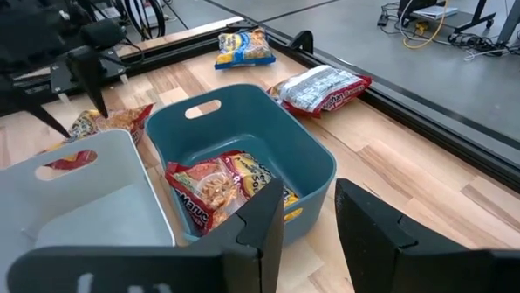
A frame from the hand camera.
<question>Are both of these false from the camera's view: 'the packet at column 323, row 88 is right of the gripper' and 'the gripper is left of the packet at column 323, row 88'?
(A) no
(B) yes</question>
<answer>(A) no</answer>
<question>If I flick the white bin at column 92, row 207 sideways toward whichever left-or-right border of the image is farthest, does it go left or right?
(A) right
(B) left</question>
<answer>(A) right</answer>
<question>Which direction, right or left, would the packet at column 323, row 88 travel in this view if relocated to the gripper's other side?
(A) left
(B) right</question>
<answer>(A) left</answer>
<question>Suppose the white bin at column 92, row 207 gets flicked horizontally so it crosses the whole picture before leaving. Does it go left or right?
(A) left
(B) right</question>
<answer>(B) right</answer>
